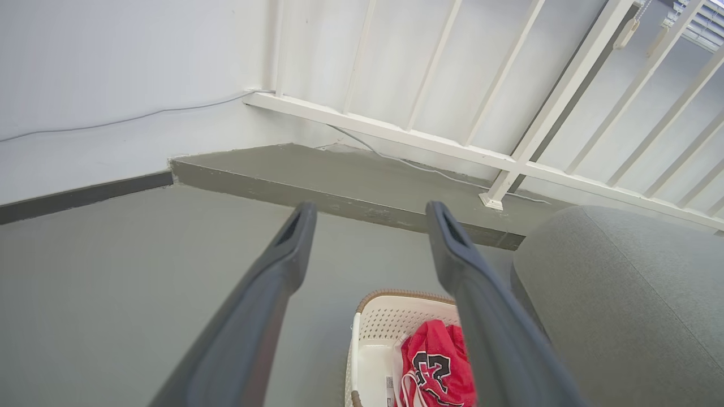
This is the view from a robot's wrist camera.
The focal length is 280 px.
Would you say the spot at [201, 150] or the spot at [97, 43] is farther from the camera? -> spot at [201, 150]
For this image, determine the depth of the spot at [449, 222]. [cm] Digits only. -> 9.4
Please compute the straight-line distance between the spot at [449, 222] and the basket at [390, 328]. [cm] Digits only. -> 51.1
